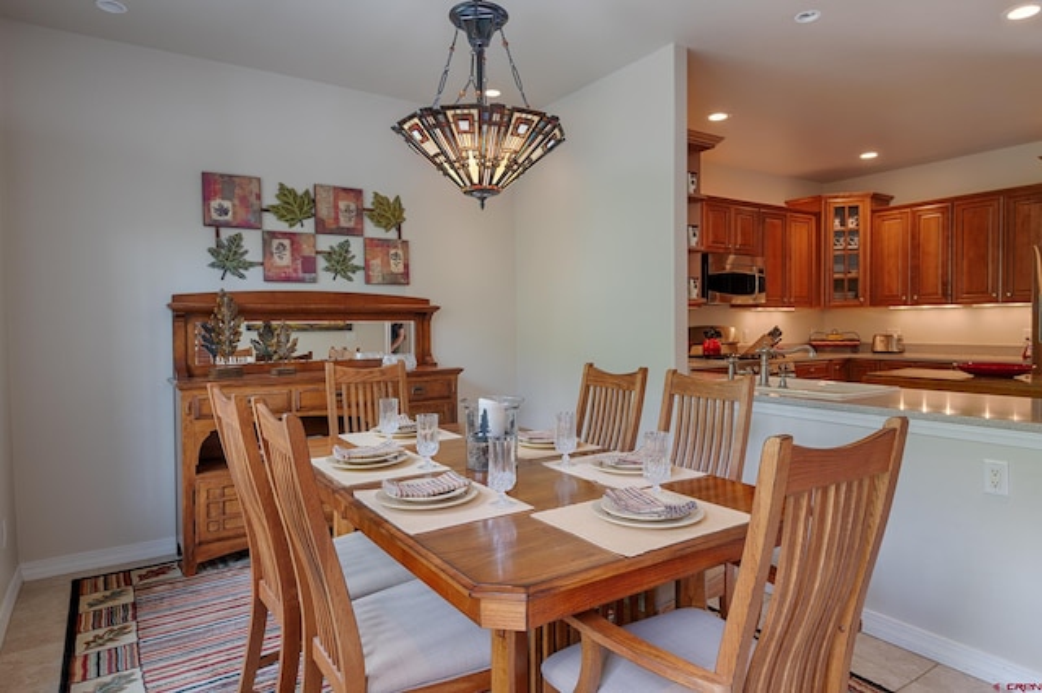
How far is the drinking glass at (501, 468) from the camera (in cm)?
165.5
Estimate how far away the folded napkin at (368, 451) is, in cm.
220.5
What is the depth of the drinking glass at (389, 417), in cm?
251.6
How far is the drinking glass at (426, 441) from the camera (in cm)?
204.7
